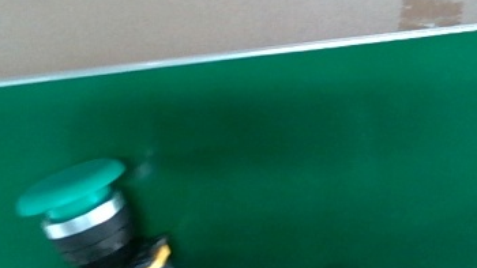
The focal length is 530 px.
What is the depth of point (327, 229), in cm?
20.7
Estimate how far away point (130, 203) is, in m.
0.208
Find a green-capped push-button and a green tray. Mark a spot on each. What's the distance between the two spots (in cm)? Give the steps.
Green-capped push-button: at (68, 193), depth ≈ 19.3 cm
Green tray: at (341, 189), depth ≈ 20.3 cm
Difference across the image ≈ 10.1 cm
Depth difference = 20.3 − 19.3 = 1.0 cm
Total distance = √(difference across the image² + depth difference²) = √(10.1² + 1.0²) = 10.1 cm
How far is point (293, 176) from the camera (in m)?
0.203
